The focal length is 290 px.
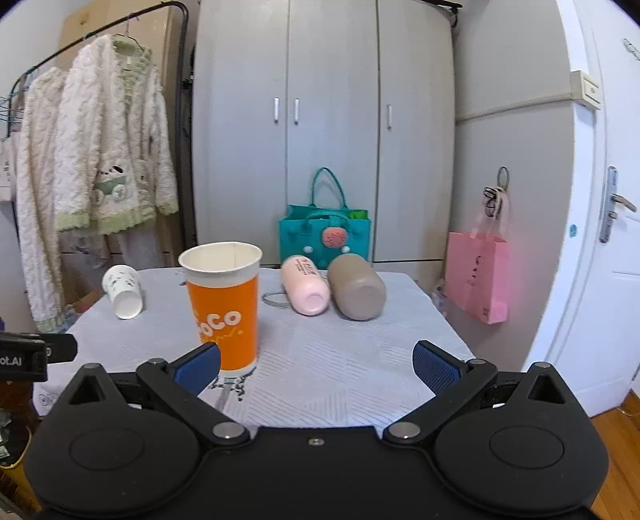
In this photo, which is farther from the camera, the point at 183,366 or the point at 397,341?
the point at 397,341

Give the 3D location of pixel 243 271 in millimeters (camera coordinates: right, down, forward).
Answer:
(-64, -8, 262)

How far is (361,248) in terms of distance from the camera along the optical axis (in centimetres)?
97.2

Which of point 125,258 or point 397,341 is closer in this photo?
point 397,341

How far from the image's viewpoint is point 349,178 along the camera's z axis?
3.528 feet

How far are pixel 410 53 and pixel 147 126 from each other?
40.87 inches

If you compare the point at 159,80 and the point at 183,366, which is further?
the point at 159,80

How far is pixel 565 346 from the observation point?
0.668 meters

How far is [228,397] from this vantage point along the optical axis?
0.282 meters

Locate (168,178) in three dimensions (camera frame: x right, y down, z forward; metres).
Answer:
(-0.526, -0.364, 0.932)

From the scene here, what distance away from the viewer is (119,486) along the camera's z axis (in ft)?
0.112

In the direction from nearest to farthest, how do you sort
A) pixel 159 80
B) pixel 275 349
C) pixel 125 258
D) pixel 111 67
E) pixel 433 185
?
pixel 275 349
pixel 111 67
pixel 159 80
pixel 125 258
pixel 433 185

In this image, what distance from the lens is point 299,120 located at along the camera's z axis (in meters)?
0.971

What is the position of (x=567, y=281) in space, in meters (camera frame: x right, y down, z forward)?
(0.690, 0.005, 0.595)

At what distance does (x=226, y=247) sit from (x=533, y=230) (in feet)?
2.686

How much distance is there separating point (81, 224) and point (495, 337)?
50.85 inches

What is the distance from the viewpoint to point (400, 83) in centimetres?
95.1

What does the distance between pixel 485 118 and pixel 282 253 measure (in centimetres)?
91.2

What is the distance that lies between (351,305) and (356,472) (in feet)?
1.244

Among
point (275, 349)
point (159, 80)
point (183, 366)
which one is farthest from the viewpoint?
point (159, 80)

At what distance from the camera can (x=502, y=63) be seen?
2.162 feet

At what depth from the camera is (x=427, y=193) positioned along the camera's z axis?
44.78 inches
